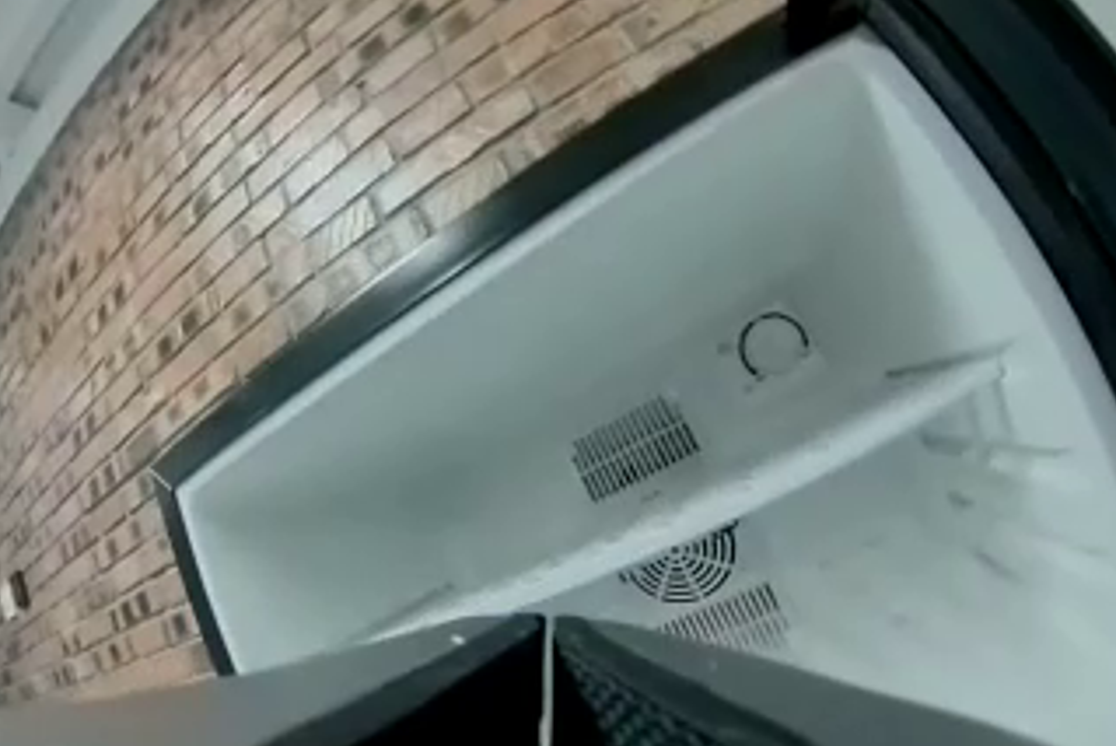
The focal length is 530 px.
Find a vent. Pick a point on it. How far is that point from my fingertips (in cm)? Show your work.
Where the fingertips would meet: pixel (519, 612), depth ≈ 10.7 cm
Vent: pixel (655, 436), depth ≈ 37.1 cm
Ahead = object depth - fingertip depth = 37.1 - 10.7 = 26.4 cm
Right of the fingertips ≈ 8.1 cm
Down from the fingertips ≈ -0.1 cm
Straight-line distance = √(ahead² + right² + down²) = √(26.4² + 8.1² + (-0.1)²) = 27.6 cm
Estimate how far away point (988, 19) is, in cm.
8.6
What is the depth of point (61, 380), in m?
0.898
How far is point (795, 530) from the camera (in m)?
0.326
